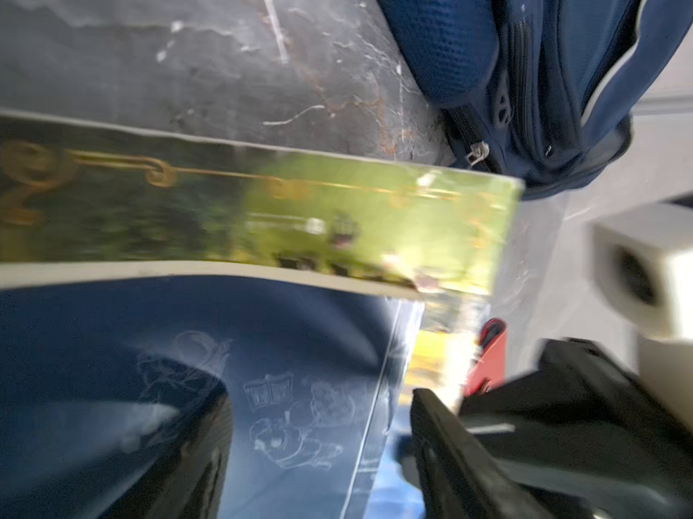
Nearer to camera: the point at x=445, y=70, or the point at x=188, y=387?
Answer: point at x=188, y=387
Does the camera see the point at x=372, y=440 from a shorter distance than the point at x=144, y=52? Write 1 for yes and 0 for no.
Answer: 0
Which is closest to the camera between the point at x=604, y=181 and the point at x=163, y=52?
Answer: point at x=163, y=52
At what distance from the camera does the point at x=186, y=193 appear in inches? Number only.
Answer: 3.2
What distance separates the point at x=188, y=387 from the point at x=445, y=70 in inches? Number only.
Answer: 6.8
